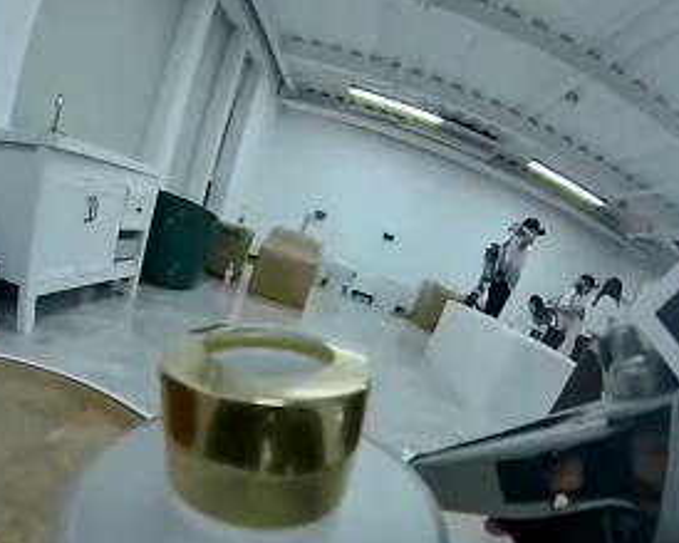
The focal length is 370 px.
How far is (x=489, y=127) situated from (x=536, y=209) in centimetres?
162.0

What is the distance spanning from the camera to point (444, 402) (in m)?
2.37

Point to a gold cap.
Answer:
(263, 450)

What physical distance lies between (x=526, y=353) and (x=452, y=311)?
1246mm

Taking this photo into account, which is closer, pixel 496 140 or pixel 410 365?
pixel 410 365

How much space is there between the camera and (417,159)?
6.02 meters

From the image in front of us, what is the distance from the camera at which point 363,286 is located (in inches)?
240.10

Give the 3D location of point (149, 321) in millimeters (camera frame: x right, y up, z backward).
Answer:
(-1008, -230, -1837)

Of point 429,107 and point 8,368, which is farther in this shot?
point 429,107

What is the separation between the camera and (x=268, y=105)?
545.9cm

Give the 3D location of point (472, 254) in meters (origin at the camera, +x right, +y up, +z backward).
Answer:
(2.061, 0.314, -6.102)

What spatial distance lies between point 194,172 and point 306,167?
7.320ft

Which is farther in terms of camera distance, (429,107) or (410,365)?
(429,107)

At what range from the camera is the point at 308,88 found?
5.90 meters

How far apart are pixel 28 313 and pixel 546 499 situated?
5.543 feet

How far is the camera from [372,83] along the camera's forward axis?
4.90 meters

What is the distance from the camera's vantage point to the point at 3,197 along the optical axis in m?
1.13

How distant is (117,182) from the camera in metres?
1.65
